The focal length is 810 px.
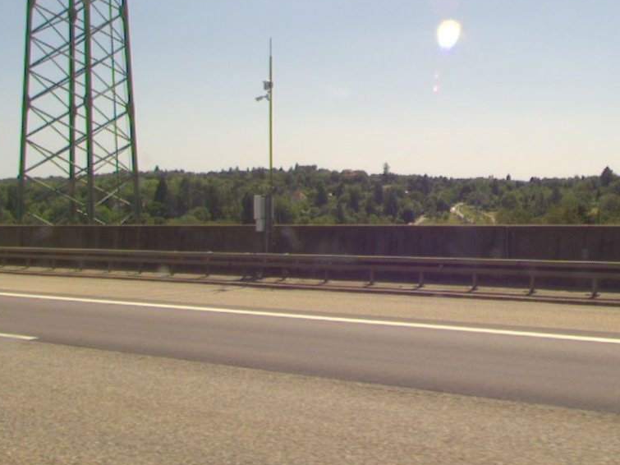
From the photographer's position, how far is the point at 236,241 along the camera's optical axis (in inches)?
891

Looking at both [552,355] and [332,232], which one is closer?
[552,355]

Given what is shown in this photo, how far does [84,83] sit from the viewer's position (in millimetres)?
69760

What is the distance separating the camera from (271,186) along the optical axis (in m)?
21.3

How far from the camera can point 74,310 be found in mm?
14820

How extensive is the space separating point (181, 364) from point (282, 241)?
12539 millimetres

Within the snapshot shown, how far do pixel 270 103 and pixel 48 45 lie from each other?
4858cm

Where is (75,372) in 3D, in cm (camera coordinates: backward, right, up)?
(-869, -237, -138)

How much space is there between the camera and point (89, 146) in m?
63.0

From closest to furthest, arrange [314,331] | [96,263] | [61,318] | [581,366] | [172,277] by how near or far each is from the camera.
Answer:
[581,366]
[314,331]
[61,318]
[172,277]
[96,263]

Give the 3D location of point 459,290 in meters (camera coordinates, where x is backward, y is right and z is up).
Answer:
(-16.97, 3.20, -1.19)

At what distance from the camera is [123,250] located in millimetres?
23601

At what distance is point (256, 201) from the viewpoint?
21.3 m

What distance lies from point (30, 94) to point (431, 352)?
61047 mm

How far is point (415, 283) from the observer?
18519mm

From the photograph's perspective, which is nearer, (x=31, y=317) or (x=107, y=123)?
(x=31, y=317)

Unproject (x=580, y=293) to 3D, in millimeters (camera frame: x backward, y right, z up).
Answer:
(-15672, 5437, -1190)

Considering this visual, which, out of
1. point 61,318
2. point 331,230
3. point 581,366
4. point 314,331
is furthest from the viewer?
point 331,230

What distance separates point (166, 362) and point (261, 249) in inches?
506

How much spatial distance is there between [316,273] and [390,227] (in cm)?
247

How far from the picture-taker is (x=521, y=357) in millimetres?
9112

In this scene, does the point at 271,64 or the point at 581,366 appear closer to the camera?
the point at 581,366

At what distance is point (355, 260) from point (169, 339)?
8145 millimetres
